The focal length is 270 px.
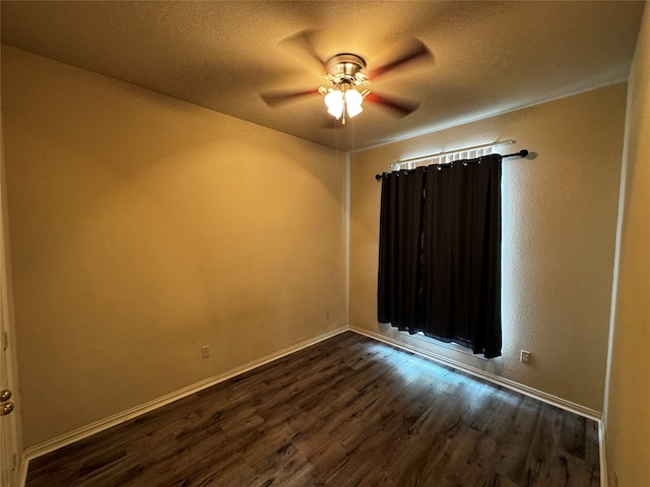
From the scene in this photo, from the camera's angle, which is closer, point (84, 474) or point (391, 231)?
point (84, 474)

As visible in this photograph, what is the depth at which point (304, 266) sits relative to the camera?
129 inches

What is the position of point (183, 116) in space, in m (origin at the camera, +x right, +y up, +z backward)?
(-1.18, 1.06, -2.28)

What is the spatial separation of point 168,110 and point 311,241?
1.91 metres

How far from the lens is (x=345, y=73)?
171cm

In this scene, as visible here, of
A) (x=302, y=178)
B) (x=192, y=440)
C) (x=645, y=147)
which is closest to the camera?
(x=645, y=147)

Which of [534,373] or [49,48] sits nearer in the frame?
[49,48]

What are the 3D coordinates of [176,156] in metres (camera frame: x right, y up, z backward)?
(-1.23, 0.72, -2.25)

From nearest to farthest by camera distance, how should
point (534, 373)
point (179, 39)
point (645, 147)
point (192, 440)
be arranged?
point (645, 147) → point (179, 39) → point (192, 440) → point (534, 373)

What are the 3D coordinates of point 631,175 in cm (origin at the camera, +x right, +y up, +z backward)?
(167, 37, -149)

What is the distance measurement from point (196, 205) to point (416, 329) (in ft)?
8.51

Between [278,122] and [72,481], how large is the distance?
3001mm

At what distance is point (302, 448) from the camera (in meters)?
1.81

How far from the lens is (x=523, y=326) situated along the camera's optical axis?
2.38 metres

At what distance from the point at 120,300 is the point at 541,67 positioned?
3.30 meters

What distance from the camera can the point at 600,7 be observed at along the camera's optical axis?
1.26m

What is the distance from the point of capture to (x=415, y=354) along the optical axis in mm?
3117

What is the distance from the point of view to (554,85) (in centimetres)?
196

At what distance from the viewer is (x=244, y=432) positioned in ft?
6.39

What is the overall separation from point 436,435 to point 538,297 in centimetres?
141

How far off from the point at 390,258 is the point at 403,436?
1.80m

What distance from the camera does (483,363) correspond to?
2643 millimetres

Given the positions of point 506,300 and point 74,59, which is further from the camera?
point 506,300
